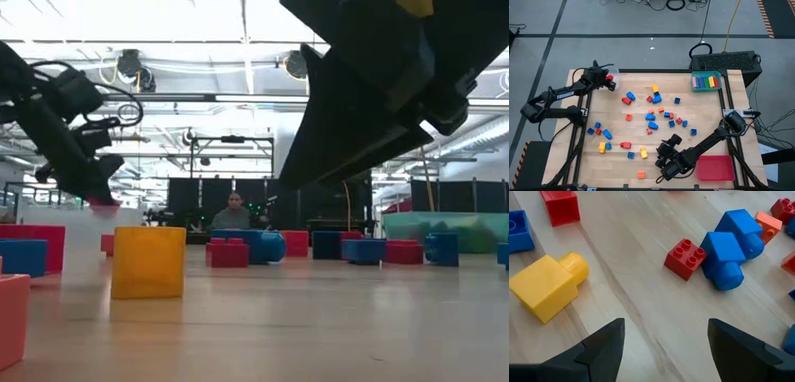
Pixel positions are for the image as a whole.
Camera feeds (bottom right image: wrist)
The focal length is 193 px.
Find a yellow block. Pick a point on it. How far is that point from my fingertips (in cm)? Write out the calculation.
Where the fingertips would meet: pixel (667, 324), depth ≈ 10.9 cm
Yellow block: pixel (546, 285), depth ≈ 14.0 cm
Forward = object depth - fingertip depth = 14.0 - 10.9 = 3.1 cm
Right of the fingertips ≈ -8.5 cm
Down from the fingertips ≈ -2.3 cm
Straight-line distance = sqrt(forward^2 + right^2 + down^2) = sqrt(3.1^2 + (-8.5)^2 + (-2.3)^2) = 9.3 cm
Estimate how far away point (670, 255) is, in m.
0.193
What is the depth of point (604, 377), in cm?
7.3
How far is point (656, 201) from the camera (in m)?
0.262
